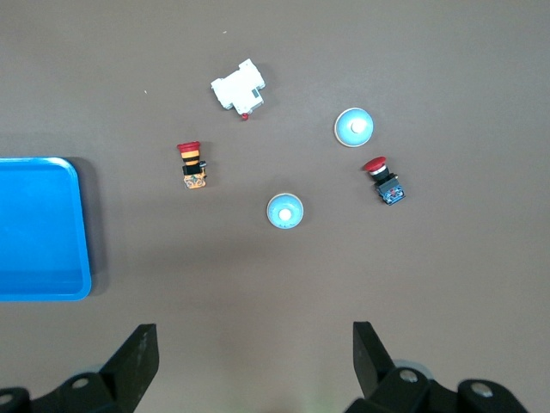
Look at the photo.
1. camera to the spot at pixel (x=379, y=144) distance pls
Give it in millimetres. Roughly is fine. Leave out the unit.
570
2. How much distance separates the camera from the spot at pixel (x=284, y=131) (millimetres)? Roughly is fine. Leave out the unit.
572
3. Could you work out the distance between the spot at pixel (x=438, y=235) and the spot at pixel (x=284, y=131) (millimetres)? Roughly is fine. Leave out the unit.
333
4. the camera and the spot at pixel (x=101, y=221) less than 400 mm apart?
nope
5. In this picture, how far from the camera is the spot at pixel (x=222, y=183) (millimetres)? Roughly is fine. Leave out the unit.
592
